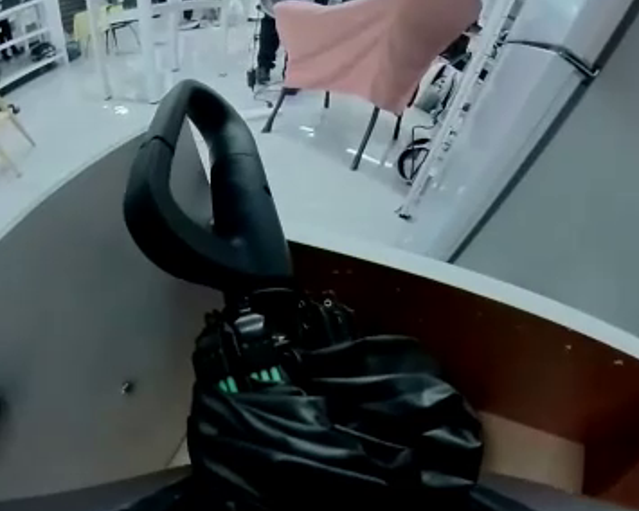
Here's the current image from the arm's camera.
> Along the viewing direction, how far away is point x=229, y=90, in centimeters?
Roughly 174.2 centimeters.
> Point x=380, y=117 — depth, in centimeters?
Looks like 174.0 centimeters.
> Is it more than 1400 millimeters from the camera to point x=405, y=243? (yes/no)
No.
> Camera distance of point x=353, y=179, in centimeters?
Roughly 122.6 centimeters.
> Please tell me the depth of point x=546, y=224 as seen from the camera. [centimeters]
Approximately 38.4 centimeters.
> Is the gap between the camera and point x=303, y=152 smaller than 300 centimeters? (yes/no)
Yes.
